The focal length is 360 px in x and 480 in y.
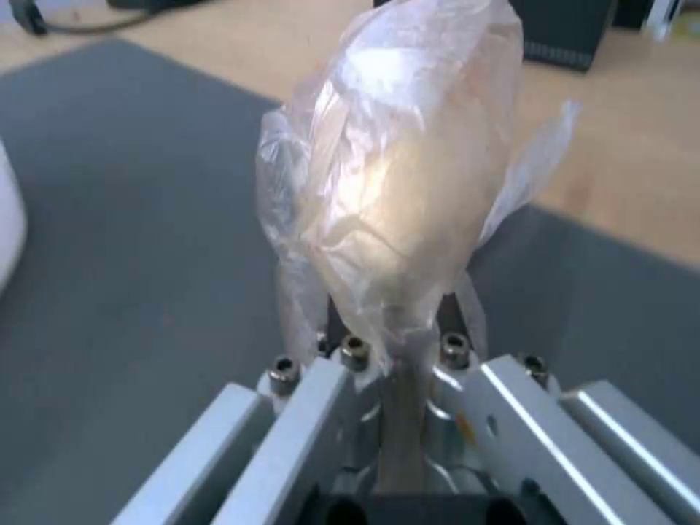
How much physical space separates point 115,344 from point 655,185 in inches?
9.96

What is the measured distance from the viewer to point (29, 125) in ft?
0.802

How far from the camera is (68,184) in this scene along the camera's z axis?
20.0cm

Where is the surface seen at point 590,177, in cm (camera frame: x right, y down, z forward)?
(12.5, -3.5, 18.1)

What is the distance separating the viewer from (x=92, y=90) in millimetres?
274

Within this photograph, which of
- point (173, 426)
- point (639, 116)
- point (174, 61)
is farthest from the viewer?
point (174, 61)

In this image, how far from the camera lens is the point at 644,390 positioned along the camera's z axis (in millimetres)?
113

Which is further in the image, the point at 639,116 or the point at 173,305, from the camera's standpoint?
the point at 639,116

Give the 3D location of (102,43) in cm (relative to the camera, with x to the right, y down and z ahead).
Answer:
(-24.5, -16.6, 34.1)

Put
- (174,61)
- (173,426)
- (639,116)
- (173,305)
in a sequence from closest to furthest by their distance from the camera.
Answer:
(173,426)
(173,305)
(639,116)
(174,61)

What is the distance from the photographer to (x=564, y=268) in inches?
5.70

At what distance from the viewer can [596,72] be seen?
0.256 m

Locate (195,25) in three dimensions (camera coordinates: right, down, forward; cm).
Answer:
(-16.6, -19.3, 36.9)

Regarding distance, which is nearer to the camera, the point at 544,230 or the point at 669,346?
the point at 669,346

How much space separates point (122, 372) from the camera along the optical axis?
12.8cm

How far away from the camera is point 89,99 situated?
0.266m

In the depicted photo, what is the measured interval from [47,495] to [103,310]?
2.22 inches

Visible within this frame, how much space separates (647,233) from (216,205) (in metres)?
0.204

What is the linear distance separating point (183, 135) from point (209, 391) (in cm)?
15.4

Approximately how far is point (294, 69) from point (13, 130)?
0.200 metres

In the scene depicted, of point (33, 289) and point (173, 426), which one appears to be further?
point (33, 289)

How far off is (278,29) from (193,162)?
0.189m

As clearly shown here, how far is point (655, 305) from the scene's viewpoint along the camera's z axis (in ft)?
0.435
